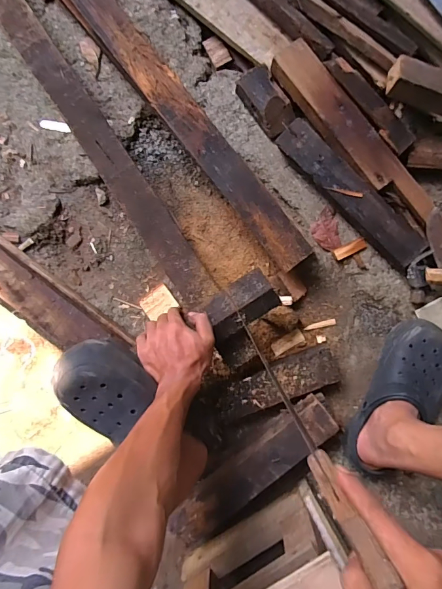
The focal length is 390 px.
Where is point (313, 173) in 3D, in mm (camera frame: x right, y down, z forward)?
(160, -208, 668)

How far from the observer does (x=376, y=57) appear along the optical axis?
64.9cm

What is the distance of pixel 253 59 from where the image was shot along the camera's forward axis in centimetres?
69.3

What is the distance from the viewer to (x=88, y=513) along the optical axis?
323mm

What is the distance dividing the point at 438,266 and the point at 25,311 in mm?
695

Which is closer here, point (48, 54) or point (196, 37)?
point (48, 54)

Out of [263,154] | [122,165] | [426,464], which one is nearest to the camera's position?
[426,464]

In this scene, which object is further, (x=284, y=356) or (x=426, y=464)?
(x=284, y=356)

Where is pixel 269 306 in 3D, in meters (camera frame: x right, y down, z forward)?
(0.072, 0.017, 0.582)

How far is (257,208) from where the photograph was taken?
24.88 inches

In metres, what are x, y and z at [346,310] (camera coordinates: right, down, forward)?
(0.229, 0.030, 0.717)

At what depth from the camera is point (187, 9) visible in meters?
0.705

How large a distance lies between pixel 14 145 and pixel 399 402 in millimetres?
820

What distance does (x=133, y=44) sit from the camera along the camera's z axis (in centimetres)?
63.6

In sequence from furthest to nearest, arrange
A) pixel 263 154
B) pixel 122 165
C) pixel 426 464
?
pixel 263 154
pixel 122 165
pixel 426 464

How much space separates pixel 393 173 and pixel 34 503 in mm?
671

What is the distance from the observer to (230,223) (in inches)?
28.54

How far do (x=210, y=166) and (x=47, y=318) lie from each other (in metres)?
0.369

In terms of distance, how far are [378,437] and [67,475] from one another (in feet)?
1.480

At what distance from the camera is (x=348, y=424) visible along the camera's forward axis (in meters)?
0.705

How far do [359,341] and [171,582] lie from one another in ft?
1.854

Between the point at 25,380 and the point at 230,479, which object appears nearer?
the point at 230,479

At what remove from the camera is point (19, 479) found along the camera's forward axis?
353 millimetres
